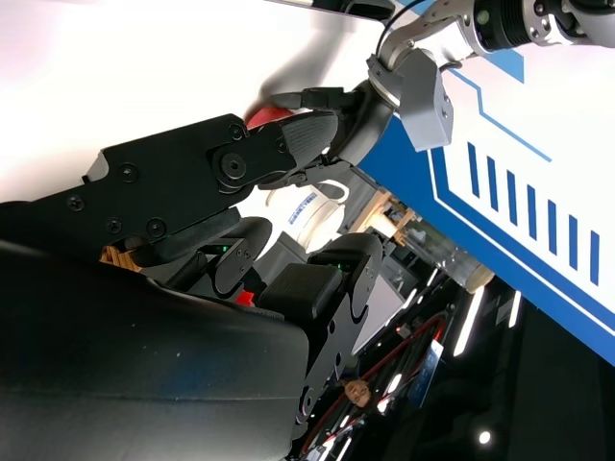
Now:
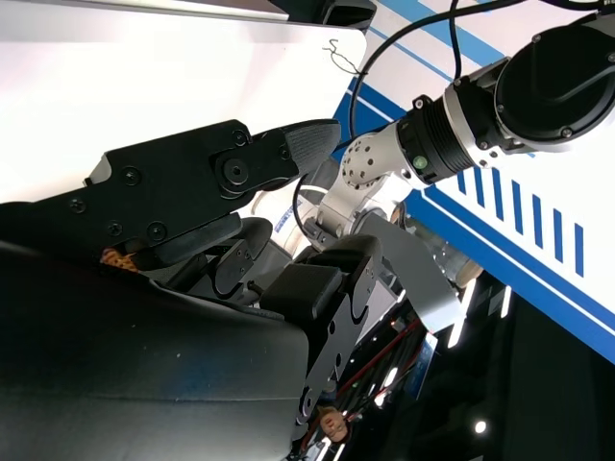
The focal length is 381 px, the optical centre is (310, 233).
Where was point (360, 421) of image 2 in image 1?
[362, 426]
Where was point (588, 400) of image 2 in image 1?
[597, 414]
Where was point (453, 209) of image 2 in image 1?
[465, 213]
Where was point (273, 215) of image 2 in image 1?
[287, 209]
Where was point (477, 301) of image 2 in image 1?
[484, 309]
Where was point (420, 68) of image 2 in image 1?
hidden
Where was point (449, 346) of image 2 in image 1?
[454, 354]
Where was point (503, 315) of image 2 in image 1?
[511, 324]
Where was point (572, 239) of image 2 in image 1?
[587, 247]
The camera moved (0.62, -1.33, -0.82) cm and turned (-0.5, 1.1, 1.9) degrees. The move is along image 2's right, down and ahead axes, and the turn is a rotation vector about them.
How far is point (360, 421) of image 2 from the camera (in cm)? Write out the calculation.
In image 1: (362, 426)
Lens distortion: small
With the camera's turn undone = (362, 426) rotated by (0.5, -1.1, -1.9) degrees = (361, 420)
Disparity in x = 361 - 360 = 1 px, too small to triangulate
Depth by eye ~ 459.4 cm
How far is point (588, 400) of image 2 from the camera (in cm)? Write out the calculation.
In image 1: (597, 414)
Lens distortion: small
With the camera's turn undone = (597, 414) rotated by (0.5, -1.1, -1.9) degrees = (590, 398)
Disparity in x = 590 - 588 = 2 px, too small to triangulate
Depth by eye ~ 283.3 cm
